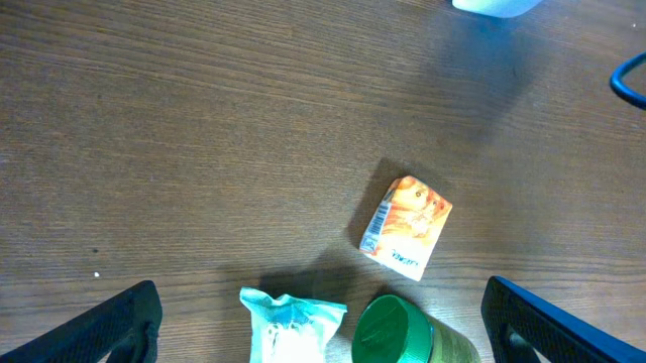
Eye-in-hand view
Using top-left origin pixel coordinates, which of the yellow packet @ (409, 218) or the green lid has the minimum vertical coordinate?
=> the yellow packet
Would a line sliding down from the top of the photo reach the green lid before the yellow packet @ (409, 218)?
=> no
